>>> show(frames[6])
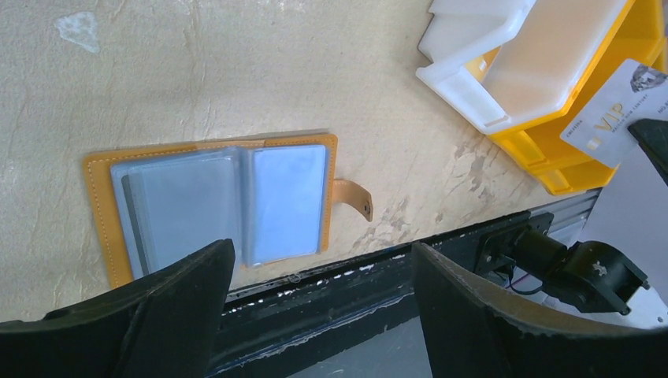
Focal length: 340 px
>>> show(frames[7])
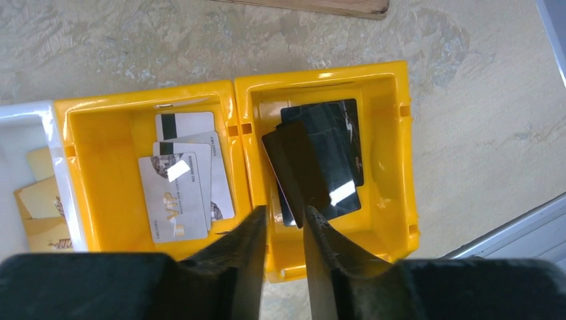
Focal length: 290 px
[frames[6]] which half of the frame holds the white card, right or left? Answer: right
